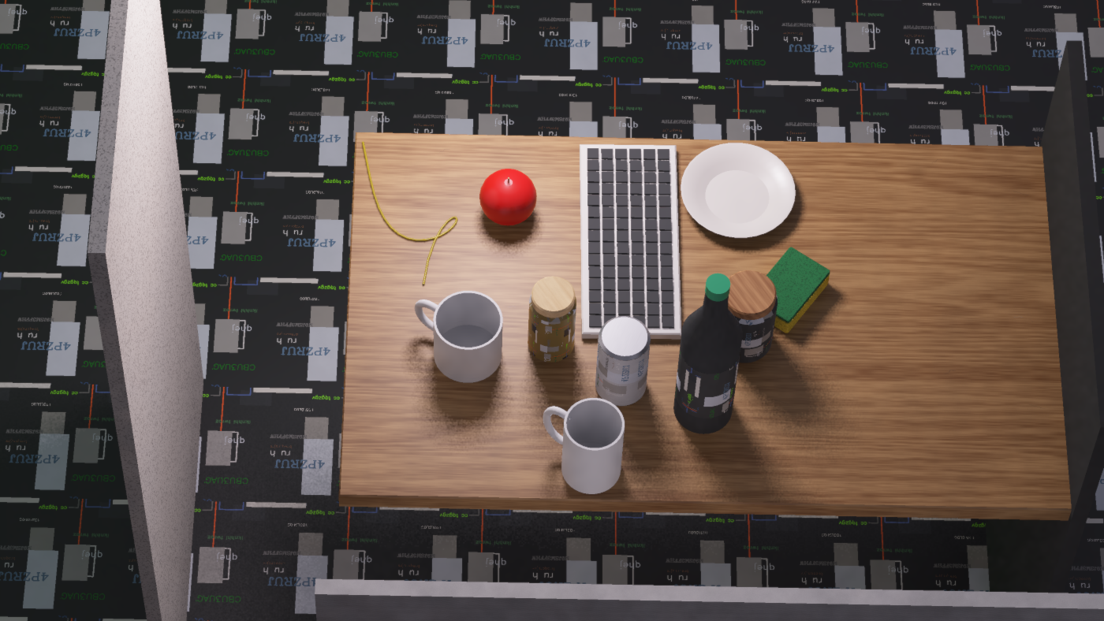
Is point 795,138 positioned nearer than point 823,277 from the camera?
No

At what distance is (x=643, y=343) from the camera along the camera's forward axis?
4.40 metres

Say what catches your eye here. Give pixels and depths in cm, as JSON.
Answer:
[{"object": "keyboard", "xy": [629, 237], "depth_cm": 461.5}, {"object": "can", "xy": [622, 360], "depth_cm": 439.2}]

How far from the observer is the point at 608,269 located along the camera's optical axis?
4.58 meters

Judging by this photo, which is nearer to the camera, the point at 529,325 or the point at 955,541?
the point at 529,325

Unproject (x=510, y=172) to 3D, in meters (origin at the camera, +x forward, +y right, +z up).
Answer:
(4.600, -0.055, 0.182)

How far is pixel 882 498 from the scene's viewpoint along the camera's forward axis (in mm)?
4430

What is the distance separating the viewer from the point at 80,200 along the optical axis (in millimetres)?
5460

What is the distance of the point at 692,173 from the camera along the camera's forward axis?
4669 millimetres

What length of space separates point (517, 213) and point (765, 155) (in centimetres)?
35.5

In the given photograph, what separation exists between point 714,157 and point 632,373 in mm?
406

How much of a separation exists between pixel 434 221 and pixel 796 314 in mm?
500

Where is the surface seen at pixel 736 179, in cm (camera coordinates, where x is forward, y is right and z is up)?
(468.1, 24.8, 17.7)

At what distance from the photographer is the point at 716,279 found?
13.918 ft

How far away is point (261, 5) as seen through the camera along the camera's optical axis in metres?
5.67

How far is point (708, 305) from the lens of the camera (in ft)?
13.98

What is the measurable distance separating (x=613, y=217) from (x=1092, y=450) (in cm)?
74.1

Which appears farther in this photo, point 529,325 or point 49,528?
point 49,528
